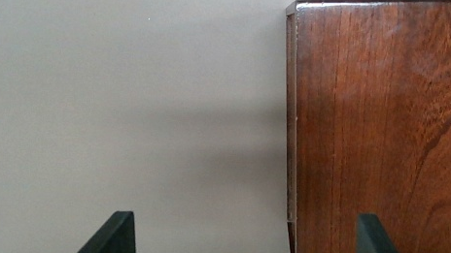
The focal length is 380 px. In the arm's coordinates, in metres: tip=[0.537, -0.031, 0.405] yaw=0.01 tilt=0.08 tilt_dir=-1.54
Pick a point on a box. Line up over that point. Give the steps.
Box: at (423, 153)
Going straight down, the gripper lands at: (263, 74)
Gap right in the picture ~ 0.162 m
Gap up in the picture ~ -0.051 m
Picture right, in the arm's axes = (cos(yaw), sin(yaw)) = (cos(0.01), sin(0.01)) = (1.000, 0.010)
Picture up, in the arm's axes = (-sin(yaw), cos(yaw)) = (-0.010, 1.000)
Move = gap right * picture right + gap up * picture up = 0.162 * (1.000, 0.010) + (-0.051) * (-0.010, 1.000) = (0.163, -0.049) m
New position = tip + move = (0.537, -0.031) + (0.163, -0.049) = (0.700, -0.080) m
Distance to move = sqrt(0.163**2 + (-0.049)**2) = 0.170 m
Lined up before moving (within 0.02 m)? 0.170 >= 0.02, so no
